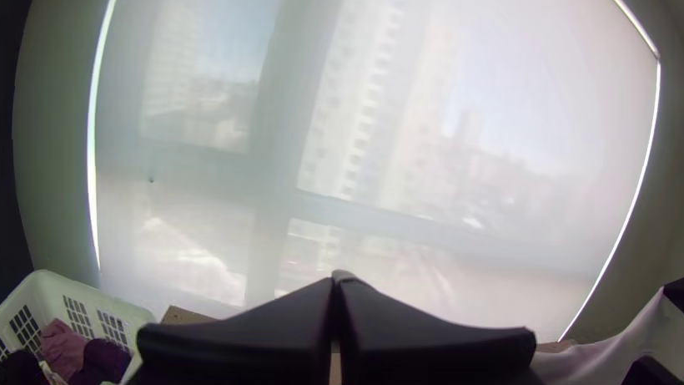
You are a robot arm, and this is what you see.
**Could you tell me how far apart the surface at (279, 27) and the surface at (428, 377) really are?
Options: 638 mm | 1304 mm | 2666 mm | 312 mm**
638 mm

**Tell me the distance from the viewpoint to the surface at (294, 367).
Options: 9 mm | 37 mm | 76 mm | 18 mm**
37 mm

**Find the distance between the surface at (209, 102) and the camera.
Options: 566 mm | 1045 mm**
566 mm

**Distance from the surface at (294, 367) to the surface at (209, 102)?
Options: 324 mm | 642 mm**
642 mm

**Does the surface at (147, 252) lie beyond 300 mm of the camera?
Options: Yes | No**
Yes

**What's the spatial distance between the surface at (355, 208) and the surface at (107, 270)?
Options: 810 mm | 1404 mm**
810 mm

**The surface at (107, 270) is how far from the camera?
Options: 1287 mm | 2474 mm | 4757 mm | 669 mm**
669 mm

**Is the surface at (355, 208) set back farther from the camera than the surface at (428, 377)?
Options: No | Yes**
Yes

